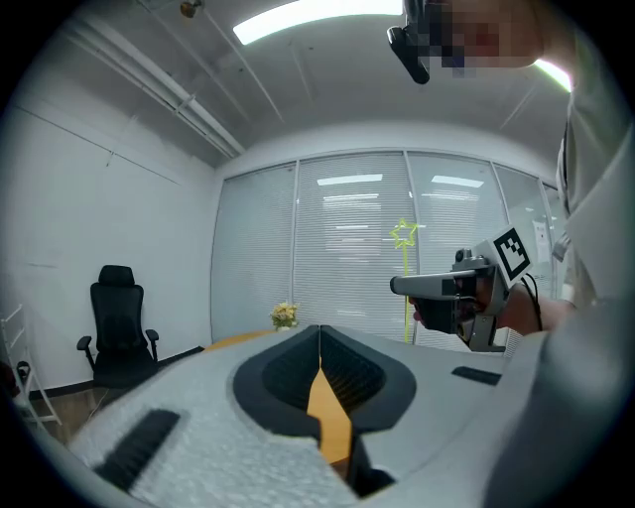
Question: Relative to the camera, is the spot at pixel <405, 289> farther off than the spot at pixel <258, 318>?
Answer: nope

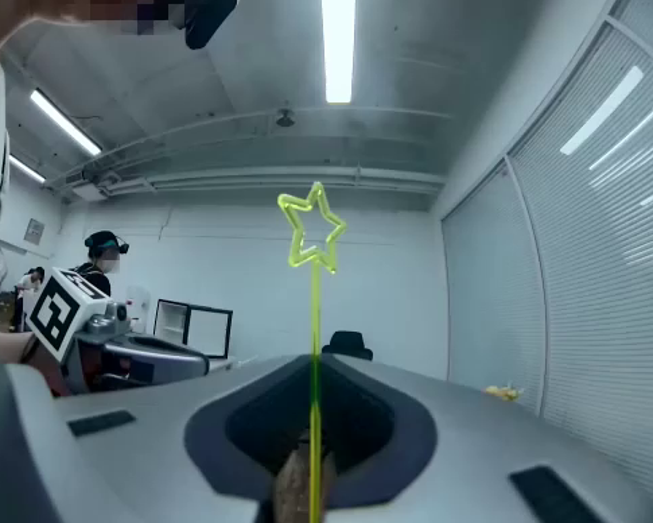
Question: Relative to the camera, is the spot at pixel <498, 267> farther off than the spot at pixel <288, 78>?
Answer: nope

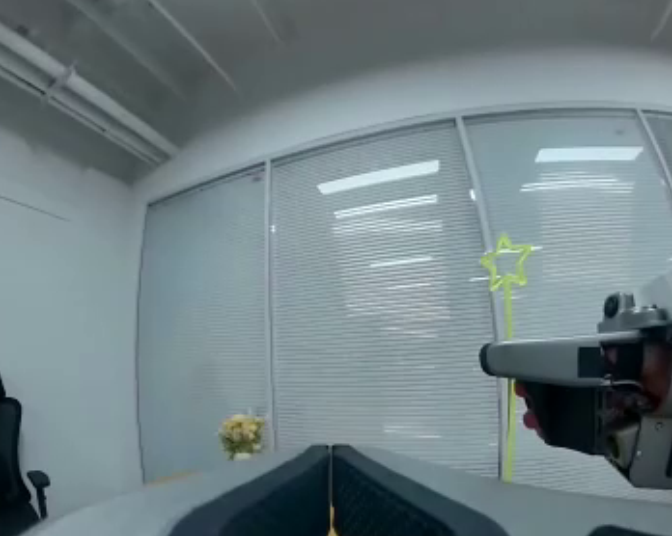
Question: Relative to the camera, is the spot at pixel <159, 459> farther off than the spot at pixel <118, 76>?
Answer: nope

